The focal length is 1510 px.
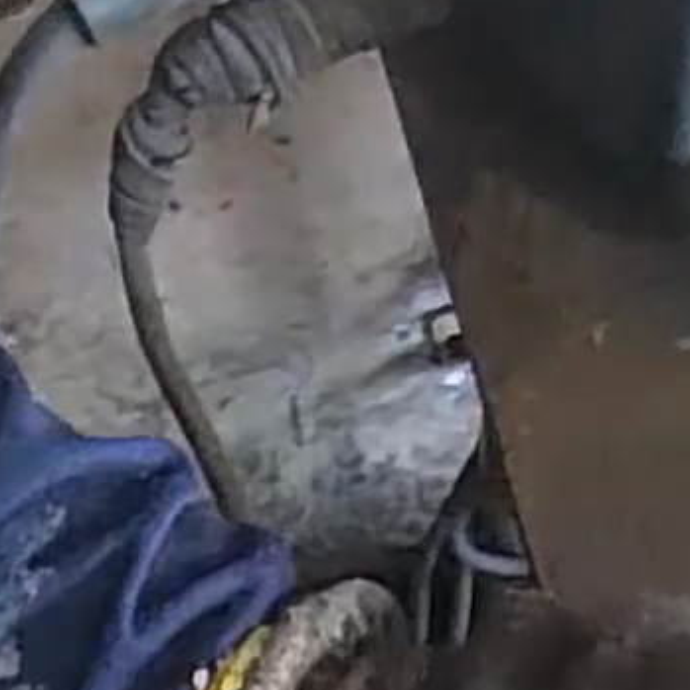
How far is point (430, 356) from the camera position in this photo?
0.969 m

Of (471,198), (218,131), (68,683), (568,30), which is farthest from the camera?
(218,131)

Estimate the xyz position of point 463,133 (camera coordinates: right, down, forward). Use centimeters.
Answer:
(3.4, -6.1, 43.1)

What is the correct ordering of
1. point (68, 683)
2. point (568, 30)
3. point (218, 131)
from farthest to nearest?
point (218, 131), point (568, 30), point (68, 683)

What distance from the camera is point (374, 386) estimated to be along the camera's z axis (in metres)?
0.985

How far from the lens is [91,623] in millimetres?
285

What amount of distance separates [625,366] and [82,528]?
0.169 metres

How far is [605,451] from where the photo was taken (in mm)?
390

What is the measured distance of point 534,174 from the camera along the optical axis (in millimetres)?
430

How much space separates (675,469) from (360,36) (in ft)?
0.481

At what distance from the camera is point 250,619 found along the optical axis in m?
0.292

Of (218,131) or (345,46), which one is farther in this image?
(218,131)

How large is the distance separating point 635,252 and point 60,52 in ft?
0.546

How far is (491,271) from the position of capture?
41.8 cm

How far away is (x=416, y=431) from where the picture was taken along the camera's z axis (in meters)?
1.029

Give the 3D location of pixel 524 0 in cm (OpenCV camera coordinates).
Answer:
(4.7, -9.1, 39.1)

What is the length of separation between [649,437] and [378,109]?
0.389 meters

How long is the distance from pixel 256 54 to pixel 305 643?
0.569 feet

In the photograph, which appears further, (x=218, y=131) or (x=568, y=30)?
(x=218, y=131)

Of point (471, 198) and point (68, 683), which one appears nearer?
point (68, 683)

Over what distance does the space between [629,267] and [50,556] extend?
0.641 ft

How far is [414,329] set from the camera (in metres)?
0.945

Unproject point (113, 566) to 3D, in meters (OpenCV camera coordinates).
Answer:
(-0.043, 0.041, 0.287)
